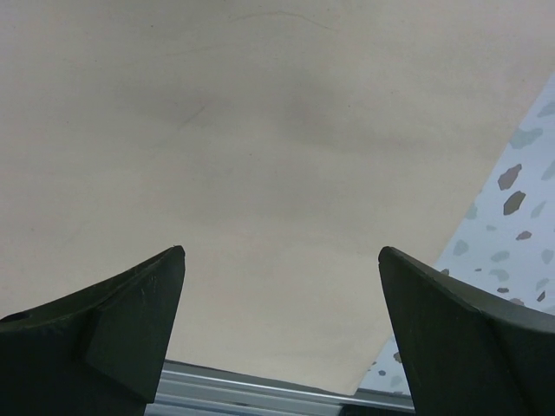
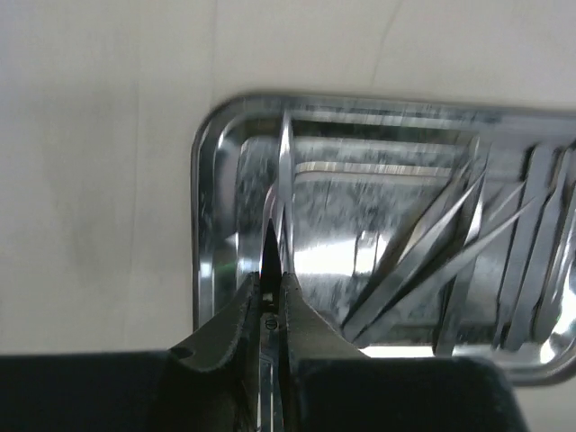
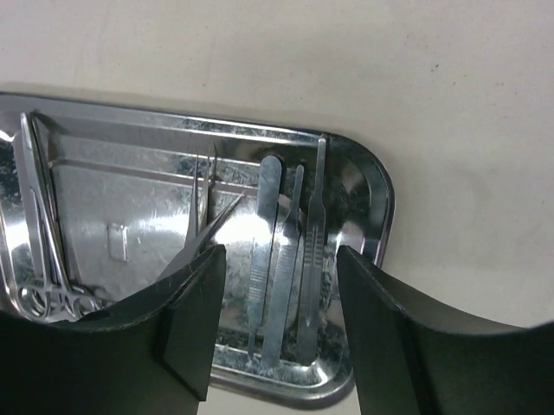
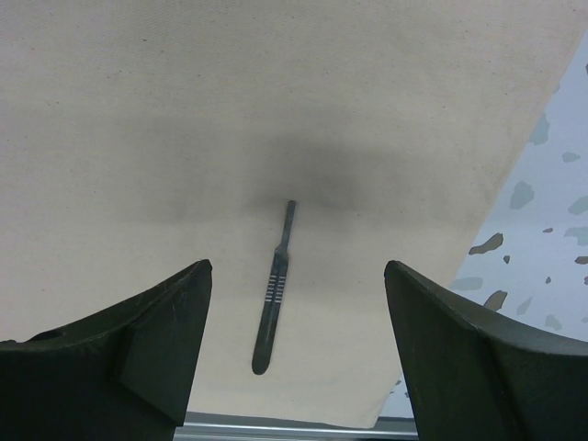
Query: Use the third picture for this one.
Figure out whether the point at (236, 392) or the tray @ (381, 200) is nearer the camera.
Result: The tray @ (381, 200)
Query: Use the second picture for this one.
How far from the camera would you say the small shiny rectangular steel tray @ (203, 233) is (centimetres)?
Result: About 18.0 centimetres
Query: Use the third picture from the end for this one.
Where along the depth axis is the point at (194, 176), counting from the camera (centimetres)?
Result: About 17.3 centimetres
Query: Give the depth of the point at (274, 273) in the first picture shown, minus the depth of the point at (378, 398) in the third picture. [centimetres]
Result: 20.5 centimetres
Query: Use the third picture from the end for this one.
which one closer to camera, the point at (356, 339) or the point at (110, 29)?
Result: The point at (110, 29)
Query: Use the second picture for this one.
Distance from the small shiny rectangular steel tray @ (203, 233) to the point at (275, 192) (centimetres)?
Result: About 4.3 centimetres
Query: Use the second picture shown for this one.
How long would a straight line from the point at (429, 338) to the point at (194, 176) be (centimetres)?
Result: About 16.6 centimetres
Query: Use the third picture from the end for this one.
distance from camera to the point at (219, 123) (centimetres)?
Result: About 16.8 centimetres
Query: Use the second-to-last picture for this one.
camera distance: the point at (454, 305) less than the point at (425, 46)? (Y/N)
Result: N
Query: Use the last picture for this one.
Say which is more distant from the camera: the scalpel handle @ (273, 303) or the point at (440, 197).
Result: The scalpel handle @ (273, 303)
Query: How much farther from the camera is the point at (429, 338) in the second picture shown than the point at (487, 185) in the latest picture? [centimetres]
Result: 3.8 centimetres
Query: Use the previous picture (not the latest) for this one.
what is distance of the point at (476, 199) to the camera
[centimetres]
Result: About 15.6 centimetres
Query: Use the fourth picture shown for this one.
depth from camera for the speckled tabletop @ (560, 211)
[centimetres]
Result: About 18.5 centimetres
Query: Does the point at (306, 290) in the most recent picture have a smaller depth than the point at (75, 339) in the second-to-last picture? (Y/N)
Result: N
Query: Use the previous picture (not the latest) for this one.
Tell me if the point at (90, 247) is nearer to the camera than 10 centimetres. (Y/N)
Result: N
